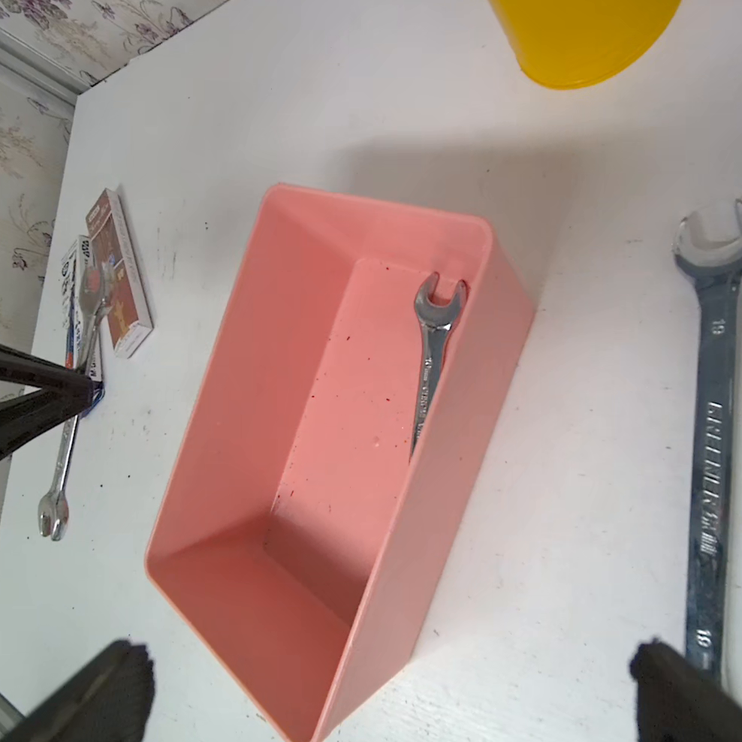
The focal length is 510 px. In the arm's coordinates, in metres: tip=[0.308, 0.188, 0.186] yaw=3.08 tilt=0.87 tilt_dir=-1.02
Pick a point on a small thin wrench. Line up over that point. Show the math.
Small thin wrench: at (435, 317)
Where the gripper would land: (591, 568)
Offset right in the image ≈ -0.077 m
Offset up in the image ≈ 0.131 m
Image right, in the arm's axes = (cos(yaw), sin(yaw)) = (cos(3.08), sin(3.08)) = (-0.998, 0.062)
Image up, in the arm's axes = (-sin(yaw), cos(yaw)) = (-0.062, -0.998)
Move = offset right × image right + offset up × image up = -0.077 × (-0.998, 0.062) + 0.131 × (-0.062, -0.998) = (0.069, -0.136) m
Goal = tip + move = (0.308, 0.188) + (0.069, -0.136) = (0.377, 0.052) m
Distance to move = √(0.069² + (-0.136)²) = 0.153 m
Lined up already (within 0.02 m)? 0.153 ≥ 0.02, so no
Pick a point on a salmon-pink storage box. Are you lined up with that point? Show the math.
Salmon-pink storage box: at (306, 529)
Where the gripper would land: (591, 568)
Offset right in the image ≈ -0.182 m
Offset up in the image ≈ 0.011 m
Image right, in the arm's axes = (cos(yaw), sin(yaw)) = (cos(3.08), sin(3.08)) = (-0.998, 0.062)
Image up, in the arm's axes = (-sin(yaw), cos(yaw)) = (-0.062, -0.998)
Move = offset right × image right + offset up × image up = -0.182 × (-0.998, 0.062) + 0.011 × (-0.062, -0.998) = (0.181, -0.022) m
Goal = tip + move = (0.308, 0.188) + (0.181, -0.022) = (0.489, 0.166) m
Distance to move = √(0.181² + (-0.022)²) = 0.182 m
Lined up (within 0.02 m)? 0.182 ≥ 0.02, so no
